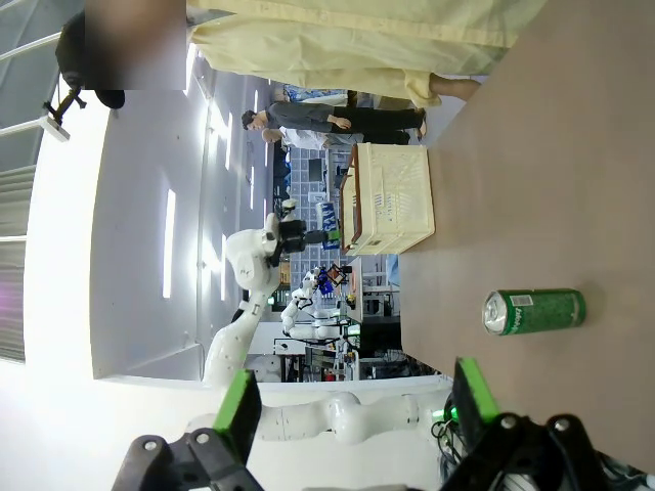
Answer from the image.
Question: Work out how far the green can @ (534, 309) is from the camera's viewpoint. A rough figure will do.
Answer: ~0.4 meters.

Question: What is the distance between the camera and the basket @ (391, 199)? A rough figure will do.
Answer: ~0.9 meters.

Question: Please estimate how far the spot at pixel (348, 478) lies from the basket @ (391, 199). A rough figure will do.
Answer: ~1.4 meters.

